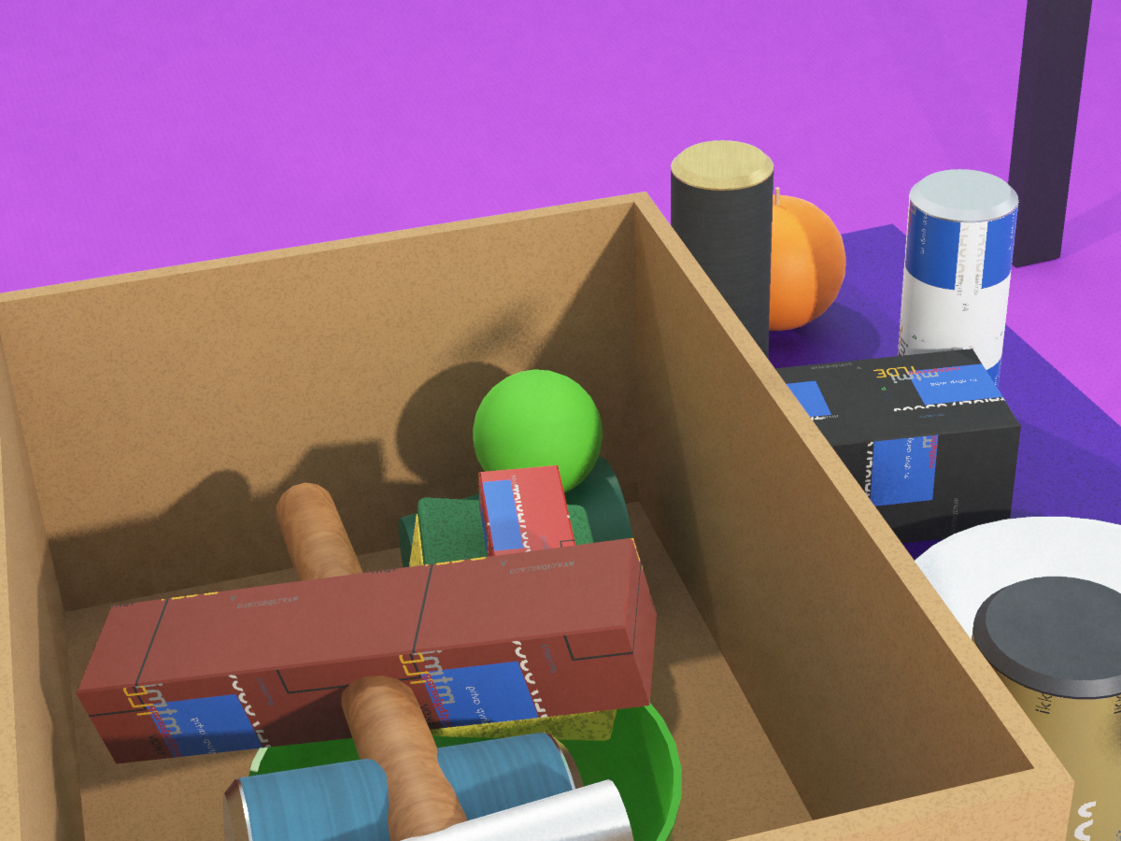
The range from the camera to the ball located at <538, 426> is 31.4 inches.
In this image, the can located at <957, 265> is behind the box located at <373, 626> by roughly 10.9 inches.
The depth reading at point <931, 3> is 130.4 inches.
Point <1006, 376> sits 40.8 inches from the camera.
